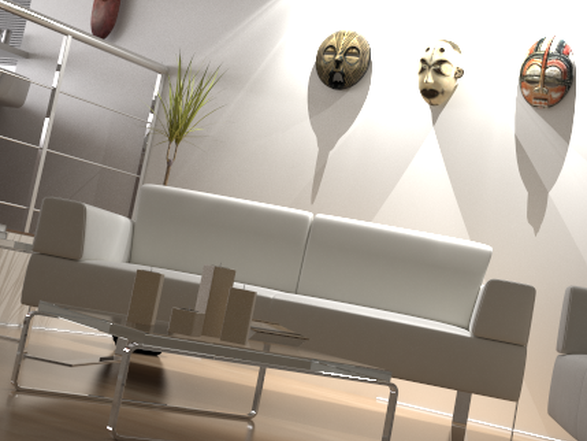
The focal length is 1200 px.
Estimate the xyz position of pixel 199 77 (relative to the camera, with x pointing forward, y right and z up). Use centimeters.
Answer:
(647, -51, 78)

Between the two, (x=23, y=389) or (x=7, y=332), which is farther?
(x=7, y=332)

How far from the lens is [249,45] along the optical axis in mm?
6319

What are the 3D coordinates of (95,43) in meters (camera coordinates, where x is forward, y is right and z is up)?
(6.09, -1.01, 0.91)

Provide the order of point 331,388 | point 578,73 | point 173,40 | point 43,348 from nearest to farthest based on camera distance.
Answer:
point 43,348 < point 578,73 < point 331,388 < point 173,40

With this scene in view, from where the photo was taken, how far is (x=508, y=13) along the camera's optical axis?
5541 mm

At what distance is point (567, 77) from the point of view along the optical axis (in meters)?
5.30

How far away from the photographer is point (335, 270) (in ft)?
15.6

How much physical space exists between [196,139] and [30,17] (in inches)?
45.3

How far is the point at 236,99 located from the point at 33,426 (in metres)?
3.73

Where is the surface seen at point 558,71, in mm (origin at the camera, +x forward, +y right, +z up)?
(5305, 1188, 665)

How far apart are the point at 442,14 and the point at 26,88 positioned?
2414mm

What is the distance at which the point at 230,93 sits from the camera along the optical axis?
6.33 m

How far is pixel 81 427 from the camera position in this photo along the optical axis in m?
2.88

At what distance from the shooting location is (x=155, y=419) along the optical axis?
3.30 meters

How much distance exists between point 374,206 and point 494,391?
186cm

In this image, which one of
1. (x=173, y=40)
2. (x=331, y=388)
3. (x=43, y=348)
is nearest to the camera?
(x=43, y=348)

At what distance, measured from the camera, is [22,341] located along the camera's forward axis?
336 centimetres

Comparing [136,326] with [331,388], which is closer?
[136,326]

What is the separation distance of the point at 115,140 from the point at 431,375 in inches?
125

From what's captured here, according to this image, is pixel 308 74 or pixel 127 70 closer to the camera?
pixel 308 74

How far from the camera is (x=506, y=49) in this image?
552cm

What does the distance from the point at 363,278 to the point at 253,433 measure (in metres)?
1.44
